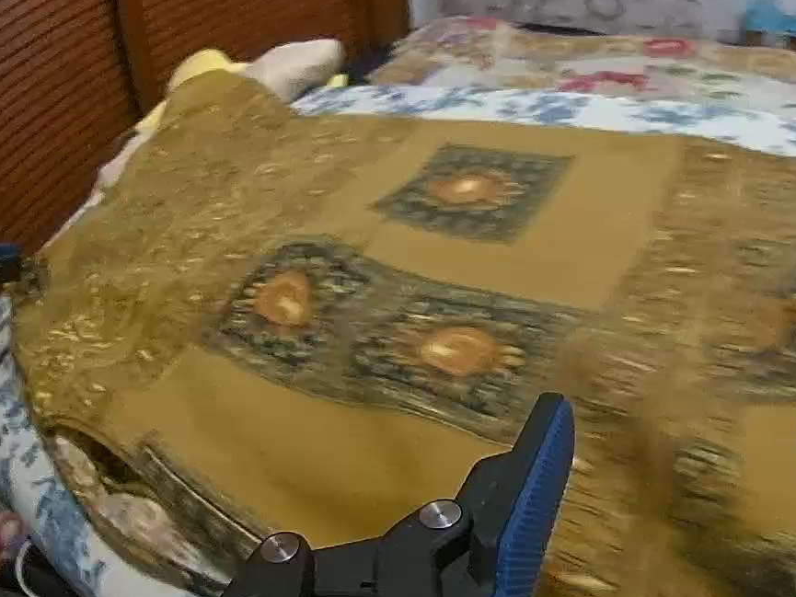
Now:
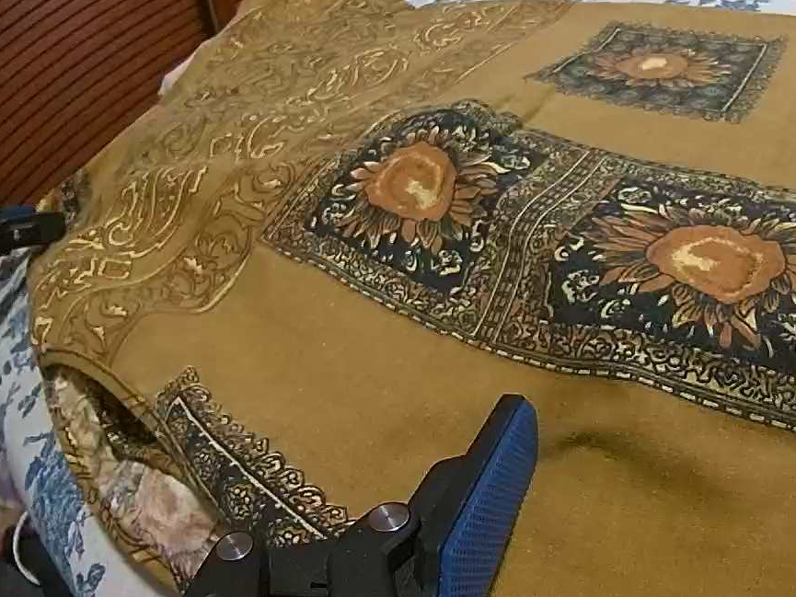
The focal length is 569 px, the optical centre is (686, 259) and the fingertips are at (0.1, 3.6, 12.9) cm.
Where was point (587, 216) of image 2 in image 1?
[386, 321]
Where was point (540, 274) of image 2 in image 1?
[353, 360]
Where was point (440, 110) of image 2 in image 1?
[305, 243]
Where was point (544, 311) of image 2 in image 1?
[350, 377]
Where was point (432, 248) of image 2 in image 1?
[294, 341]
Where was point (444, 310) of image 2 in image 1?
[298, 378]
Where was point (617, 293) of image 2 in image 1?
[392, 372]
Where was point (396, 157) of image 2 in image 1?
[275, 281]
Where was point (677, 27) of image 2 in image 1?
[496, 145]
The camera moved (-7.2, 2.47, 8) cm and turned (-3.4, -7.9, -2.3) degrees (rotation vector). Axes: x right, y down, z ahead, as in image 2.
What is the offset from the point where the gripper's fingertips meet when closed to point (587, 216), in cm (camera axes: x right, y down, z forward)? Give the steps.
Match in image 1: (386, 321)
Lens distortion: too large to triangulate
Estimated depth ≈ 16.7 cm
Right of the camera = (x - centre x) · depth / focal length = (587 - 686) · 16.7 / 569 = -2.9 cm
Down from the camera = (y - centre y) · depth / focal length = (216 - 259) · 16.7 / 569 = -1.3 cm
Offset = (right, down, depth) - fingertips = (-2.9, -1.3, 16.7) - (0.1, 3.6, 12.9) = (-3.0, -4.9, 3.8) cm
Is that point where the fingertips would close? no
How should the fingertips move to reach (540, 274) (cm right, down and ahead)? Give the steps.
Match in image 1: (353, 360)
Lens distortion: too large to triangulate
Estimated depth ≈ 14.9 cm
Right of the camera = (x - centre x) · depth / focal length = (540 - 686) · 14.9 / 569 = -3.8 cm
Down from the camera = (y - centre y) · depth / focal length = (274 - 259) · 14.9 / 569 = 0.4 cm
Offset = (right, down, depth) - fingertips = (-3.8, 0.4, 14.9) - (0.1, 3.6, 12.9) = (-3.9, -3.2, 2.0) cm
Is that point where the fingertips would close? no
